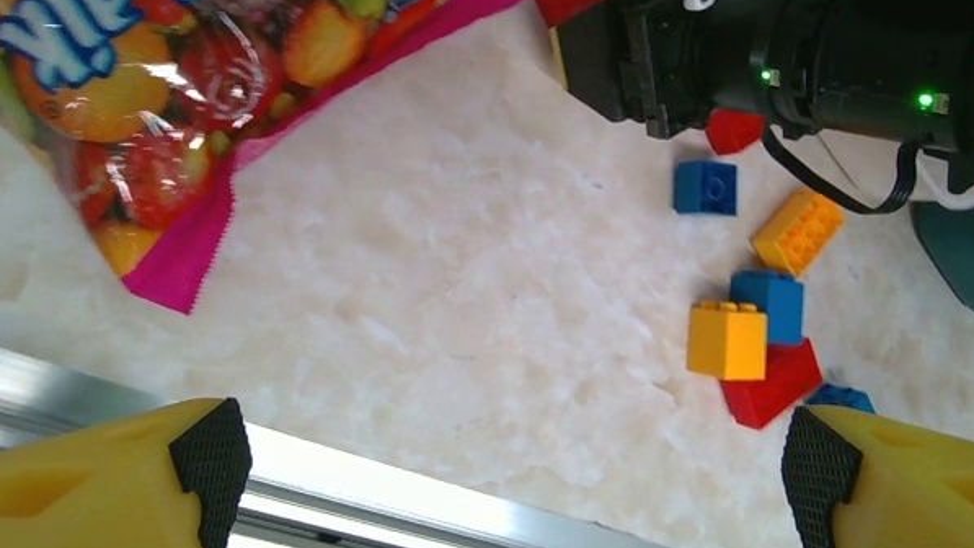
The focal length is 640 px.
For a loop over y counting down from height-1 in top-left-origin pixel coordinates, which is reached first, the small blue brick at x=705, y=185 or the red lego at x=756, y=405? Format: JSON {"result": "the red lego"}
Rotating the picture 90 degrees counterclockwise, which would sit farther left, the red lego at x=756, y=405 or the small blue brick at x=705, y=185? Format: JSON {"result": "the small blue brick"}
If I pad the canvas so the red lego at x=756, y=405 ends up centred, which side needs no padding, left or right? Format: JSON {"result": "left"}
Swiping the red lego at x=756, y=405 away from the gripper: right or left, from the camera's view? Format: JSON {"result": "right"}
